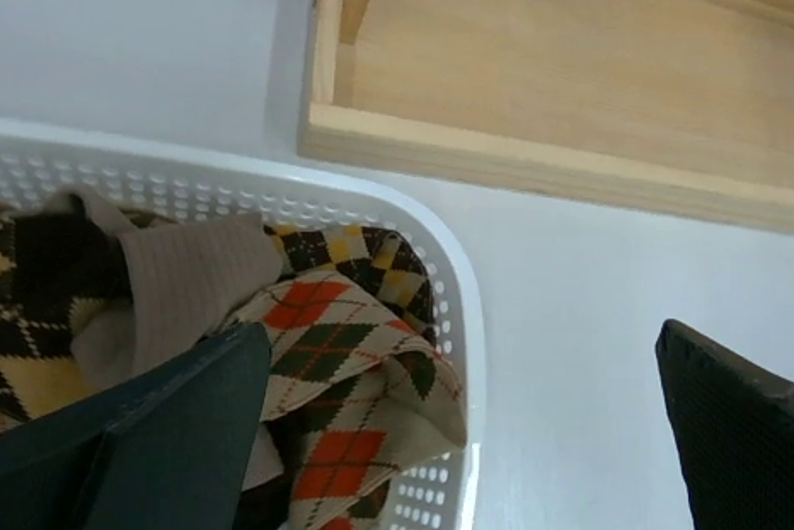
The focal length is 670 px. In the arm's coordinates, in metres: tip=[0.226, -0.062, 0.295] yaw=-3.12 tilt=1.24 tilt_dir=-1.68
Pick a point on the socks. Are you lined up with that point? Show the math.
Socks: pixel (345, 357)
Going straight down, the gripper lands at: (314, 428)
Error right in the picture ≈ 0.006 m
Error up in the picture ≈ 0.030 m
Picture right, in the arm's axes = (cos(yaw), sin(yaw)) = (cos(-3.12), sin(-3.12)) = (-1.000, -0.022)
Picture up, in the arm's axes = (-sin(yaw), cos(yaw)) = (0.022, -1.000)
Move = error right × picture right + error up × picture up = 0.006 × (-1.000, -0.022) + 0.030 × (0.022, -1.000) = (-0.005, -0.030) m
New position = tip + move = (0.226, -0.062) + (-0.005, -0.030) = (0.221, -0.092) m
Distance to move = √((-0.005)² + (-0.030)²) = 0.030 m
Lined up (within 0.02 m)? 0.030 ≥ 0.02, so no
